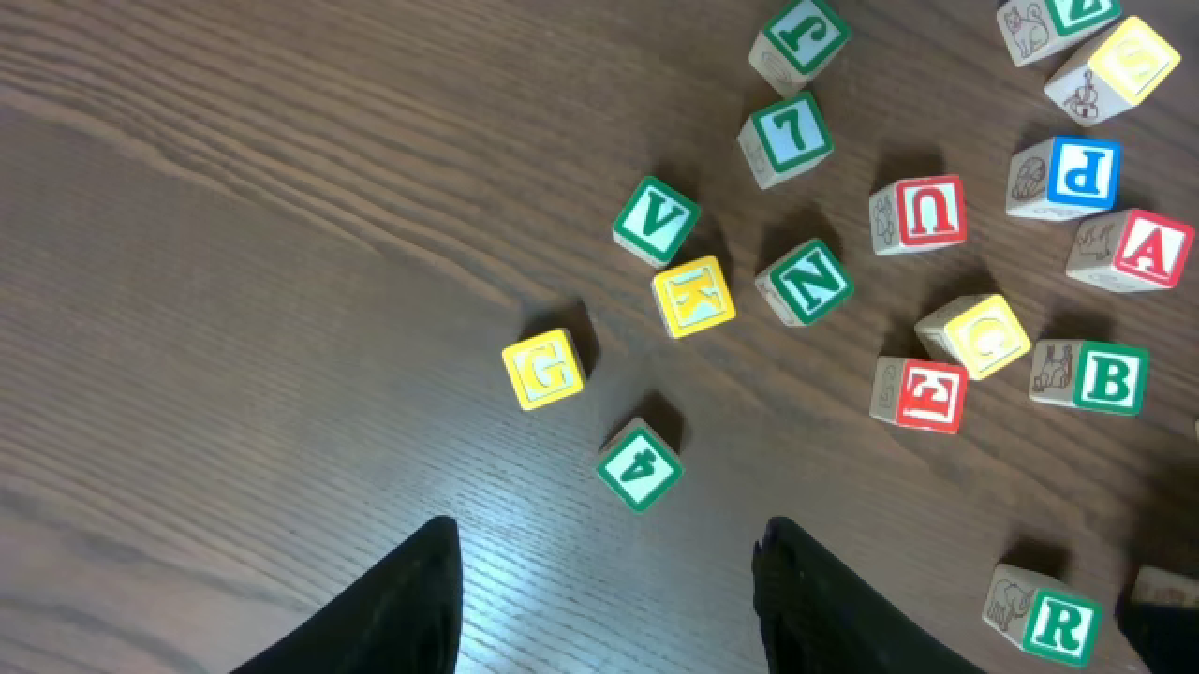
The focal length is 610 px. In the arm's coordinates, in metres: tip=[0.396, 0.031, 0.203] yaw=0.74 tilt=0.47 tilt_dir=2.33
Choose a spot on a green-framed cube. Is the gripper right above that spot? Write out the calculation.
Green-framed cube: pixel (660, 216)
Where the gripper would land: (604, 413)
Offset right in the picture ≈ 0.024 m
Offset up in the picture ≈ 0.092 m
Picture right, in the arm's axes = (cos(yaw), sin(yaw)) = (cos(0.74), sin(0.74)) = (0.738, 0.674)
Picture up, in the arm's axes = (-sin(yaw), cos(yaw)) = (-0.674, 0.738)
Move = offset right · picture right + offset up · picture up = 0.024 · (0.738, 0.674) + 0.092 · (-0.674, 0.738) = (-0.044, 0.084) m
Target = tip + move = (0.396, 0.031) + (-0.044, 0.084) = (0.352, 0.115) m
Distance to move = √((-0.044)² + 0.084²) = 0.095 m
Lined up (within 0.02 m)? 0.095 ≥ 0.02, so no
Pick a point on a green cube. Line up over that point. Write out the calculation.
Green cube: pixel (639, 468)
Where the gripper would land: (604, 413)
Offset right in the picture ≈ 0.015 m
Offset up in the picture ≈ -0.022 m
Picture right, in the arm's axes = (cos(yaw), sin(yaw)) = (cos(0.74), sin(0.74)) = (0.738, 0.674)
Picture up, in the arm's axes = (-sin(yaw), cos(yaw)) = (-0.674, 0.738)
Move = offset right · picture right + offset up · picture up = 0.015 · (0.738, 0.674) + (-0.022) · (-0.674, 0.738) = (0.026, -0.006) m
Target = tip + move = (0.396, 0.031) + (0.026, -0.006) = (0.422, 0.025) m
Distance to move = √(0.026² + (-0.006)²) = 0.027 m
Already lined up (within 0.02 m)? 0.027 ≥ 0.02, so no
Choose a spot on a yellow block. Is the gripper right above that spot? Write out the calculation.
Yellow block: pixel (538, 358)
Where the gripper would land: (604, 413)
Offset right in the picture ≈ -0.030 m
Offset up in the picture ≈ 0.028 m
Picture right, in the arm's axes = (cos(yaw), sin(yaw)) = (cos(0.74), sin(0.74)) = (0.738, 0.674)
Picture up, in the arm's axes = (-sin(yaw), cos(yaw)) = (-0.674, 0.738)
Move = offset right · picture right + offset up · picture up = -0.030 · (0.738, 0.674) + 0.028 · (-0.674, 0.738) = (-0.041, 0.000) m
Target = tip + move = (0.396, 0.031) + (-0.041, 0.000) = (0.355, 0.031) m
Distance to move = √((-0.041)² + 0.000²) = 0.041 m
Lined up (within 0.02 m)? 0.041 ≥ 0.02, so no
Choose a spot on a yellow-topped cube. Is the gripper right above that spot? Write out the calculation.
Yellow-topped cube: pixel (971, 336)
Where the gripper would land: (604, 413)
Offset right in the picture ≈ 0.163 m
Offset up in the picture ≈ 0.039 m
Picture right, in the arm's axes = (cos(yaw), sin(yaw)) = (cos(0.74), sin(0.74)) = (0.738, 0.674)
Picture up, in the arm's axes = (-sin(yaw), cos(yaw)) = (-0.674, 0.738)
Move = offset right · picture right + offset up · picture up = 0.163 · (0.738, 0.674) + 0.039 · (-0.674, 0.738) = (0.094, 0.139) m
Target = tip + move = (0.396, 0.031) + (0.094, 0.139) = (0.490, 0.170) m
Distance to move = √(0.094² + 0.139²) = 0.168 m
Lined up (within 0.02 m)? 0.168 ≥ 0.02, so no
